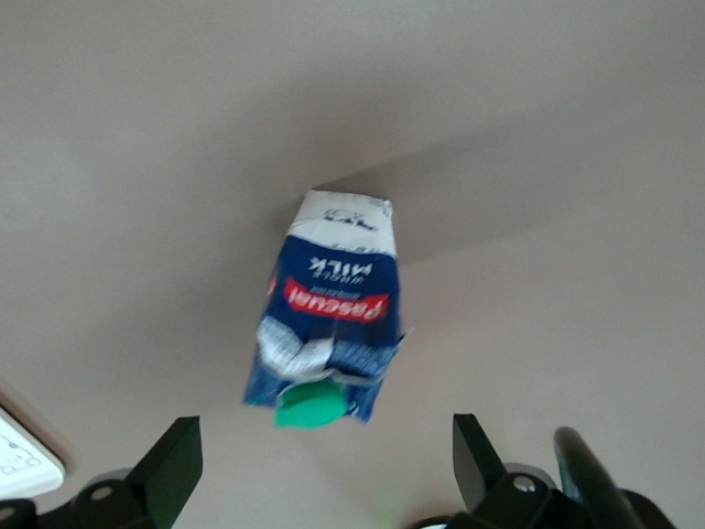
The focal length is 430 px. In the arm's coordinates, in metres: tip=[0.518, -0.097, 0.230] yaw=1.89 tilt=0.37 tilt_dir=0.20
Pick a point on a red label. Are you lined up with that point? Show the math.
Red label: pixel (368, 309)
Spot straight below the gripper: (333, 364)
Error right in the image ≈ 0.015 m
Error up in the image ≈ 0.007 m
Image right, in the arm's axes = (cos(yaw), sin(yaw)) = (cos(1.89), sin(1.89)) = (-0.314, 0.949)
Image up, in the arm's axes = (-sin(yaw), cos(yaw)) = (-0.949, -0.314)
Move = error right × image right + error up × image up = 0.015 × (-0.314, 0.949) + 0.007 × (-0.949, -0.314) = (-0.011, 0.012) m
Target = tip + move = (0.518, -0.097) + (-0.011, 0.012) = (0.507, -0.085) m
Length of the move = √((-0.011)² + 0.012²) = 0.016 m
Lined up (within 0.02 m)? 0.016 < 0.02, so yes
